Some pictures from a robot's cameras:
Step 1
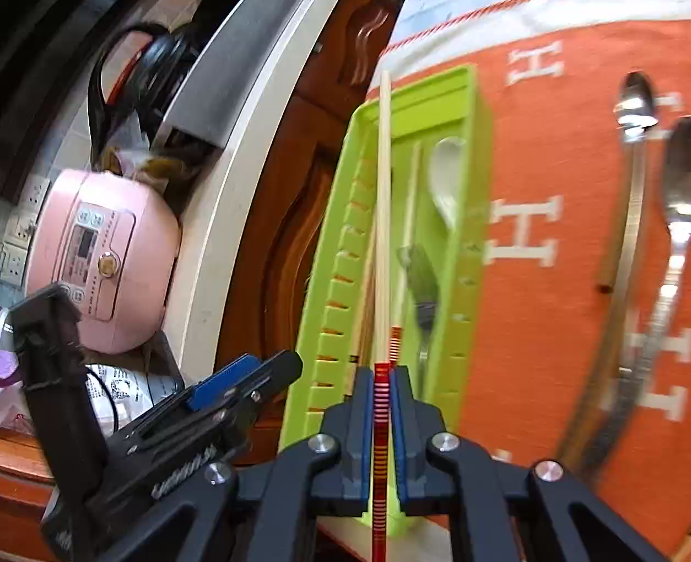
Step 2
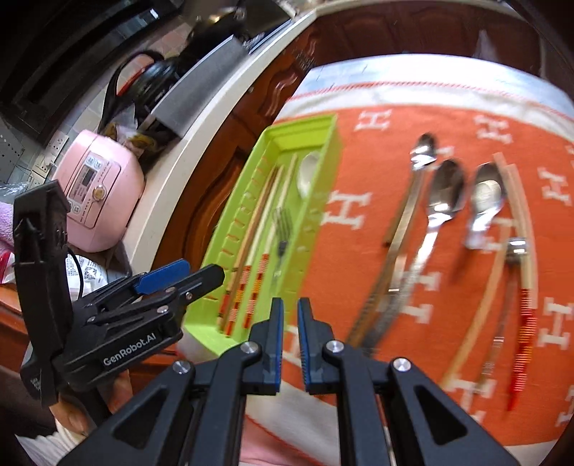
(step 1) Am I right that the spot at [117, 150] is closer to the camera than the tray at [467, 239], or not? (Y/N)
N
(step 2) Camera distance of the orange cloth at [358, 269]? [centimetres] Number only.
20.1
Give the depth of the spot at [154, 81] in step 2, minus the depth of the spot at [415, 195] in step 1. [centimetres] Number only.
10.6
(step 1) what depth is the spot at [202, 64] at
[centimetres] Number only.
34.2
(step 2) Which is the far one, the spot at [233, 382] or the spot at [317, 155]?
spot at [317, 155]
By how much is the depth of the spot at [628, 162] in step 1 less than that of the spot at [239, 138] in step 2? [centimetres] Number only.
30.9
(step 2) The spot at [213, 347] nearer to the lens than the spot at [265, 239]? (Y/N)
Y
